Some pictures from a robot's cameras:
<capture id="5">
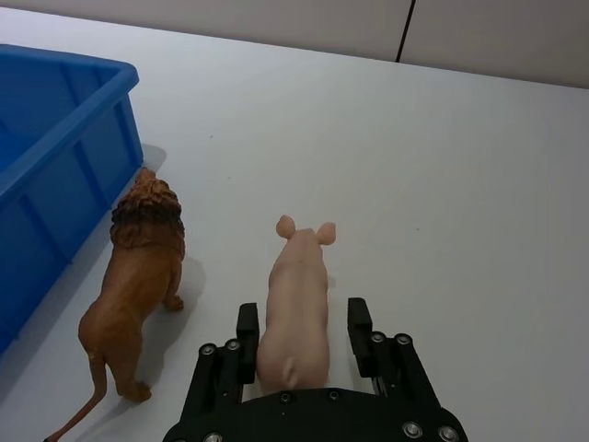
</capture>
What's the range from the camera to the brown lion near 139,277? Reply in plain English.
Around 15.6 centimetres.

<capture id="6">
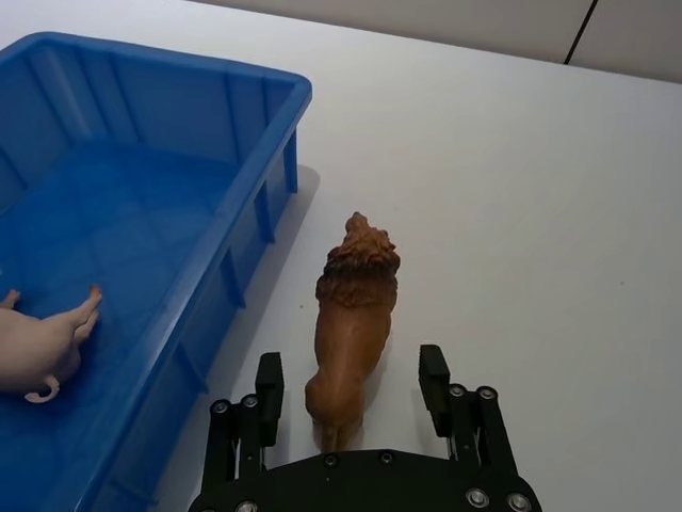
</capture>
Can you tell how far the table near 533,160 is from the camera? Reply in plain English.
Somewhere near 32.4 centimetres.

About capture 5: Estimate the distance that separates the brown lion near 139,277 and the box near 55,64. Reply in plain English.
That's roughly 18.0 centimetres.

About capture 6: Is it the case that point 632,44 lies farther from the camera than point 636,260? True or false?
True

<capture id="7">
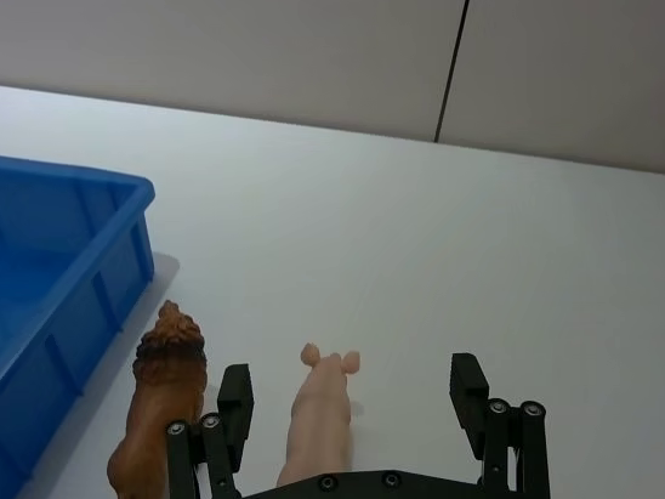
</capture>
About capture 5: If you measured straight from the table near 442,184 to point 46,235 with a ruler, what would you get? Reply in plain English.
About 27.4 centimetres.

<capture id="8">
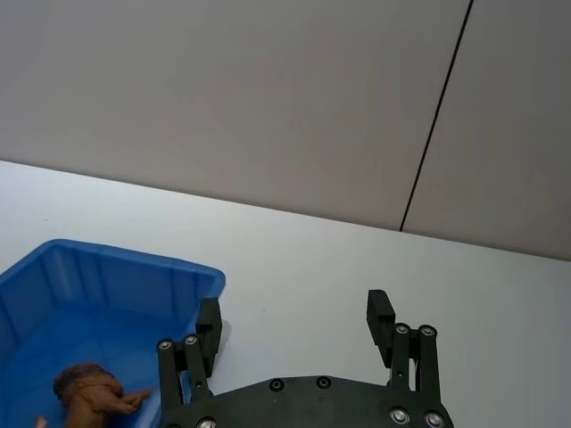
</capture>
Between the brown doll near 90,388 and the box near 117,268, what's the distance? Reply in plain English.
They're about 11.0 centimetres apart.

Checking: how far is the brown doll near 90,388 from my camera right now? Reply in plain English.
Roughly 25.0 centimetres from the viewpoint.

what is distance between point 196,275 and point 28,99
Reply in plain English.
About 47.0 centimetres.

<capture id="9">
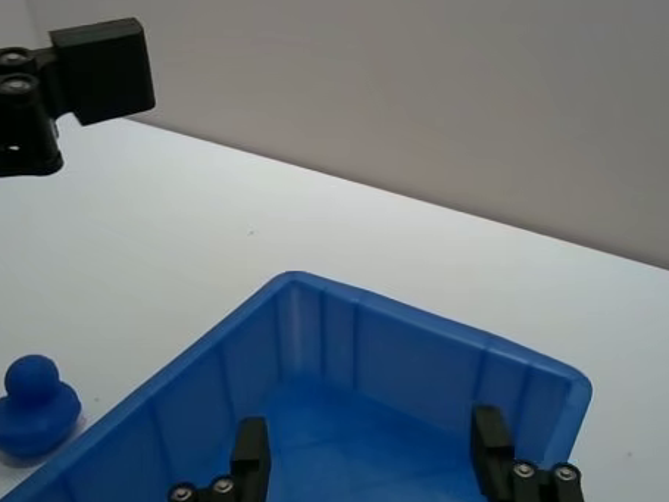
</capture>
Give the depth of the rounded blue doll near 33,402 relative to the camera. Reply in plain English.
Estimated at 31.1 centimetres.

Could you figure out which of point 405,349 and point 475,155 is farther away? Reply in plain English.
Point 475,155, I'd say.

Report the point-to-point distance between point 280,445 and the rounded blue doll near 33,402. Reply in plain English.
Straight line: 13.5 centimetres.

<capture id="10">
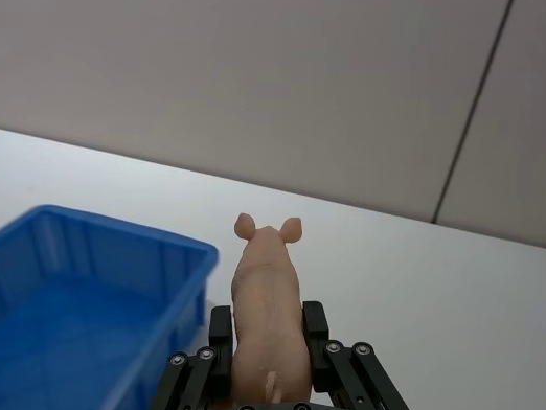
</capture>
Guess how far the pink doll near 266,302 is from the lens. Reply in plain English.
15.2 centimetres from the camera.

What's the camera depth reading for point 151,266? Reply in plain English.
It's about 35.6 centimetres away.

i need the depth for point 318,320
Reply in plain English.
15.3 centimetres from the camera.

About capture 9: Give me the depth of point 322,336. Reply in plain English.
Roughly 34.2 centimetres.

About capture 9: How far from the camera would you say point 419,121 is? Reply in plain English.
I'd say 53.8 centimetres.

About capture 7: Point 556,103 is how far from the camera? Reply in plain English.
Its depth is about 49.0 centimetres.

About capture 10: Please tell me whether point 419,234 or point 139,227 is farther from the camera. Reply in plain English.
Point 419,234 is farther.

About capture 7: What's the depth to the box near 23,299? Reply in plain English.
About 31.5 centimetres from the camera.

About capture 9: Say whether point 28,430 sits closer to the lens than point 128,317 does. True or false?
True

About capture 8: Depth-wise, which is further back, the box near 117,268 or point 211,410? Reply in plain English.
The box near 117,268, by depth.

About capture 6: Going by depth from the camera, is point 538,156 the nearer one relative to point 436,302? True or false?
False

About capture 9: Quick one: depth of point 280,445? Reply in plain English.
Its depth is about 31.8 centimetres.

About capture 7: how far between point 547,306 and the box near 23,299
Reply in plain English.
About 36.4 centimetres.

